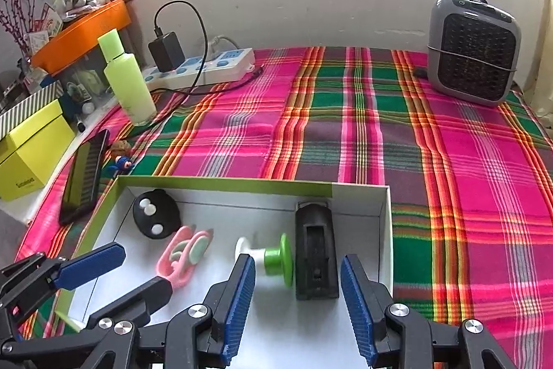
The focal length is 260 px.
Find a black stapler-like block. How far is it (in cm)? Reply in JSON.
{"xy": [316, 255], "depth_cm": 15.2}
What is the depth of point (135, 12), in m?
0.42
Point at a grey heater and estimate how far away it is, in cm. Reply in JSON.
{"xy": [473, 50], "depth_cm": 20.6}
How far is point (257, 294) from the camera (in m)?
0.16
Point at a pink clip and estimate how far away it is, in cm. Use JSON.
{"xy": [184, 255], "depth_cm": 16.8}
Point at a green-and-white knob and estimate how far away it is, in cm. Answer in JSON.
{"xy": [272, 255], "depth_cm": 14.9}
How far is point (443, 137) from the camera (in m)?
0.23
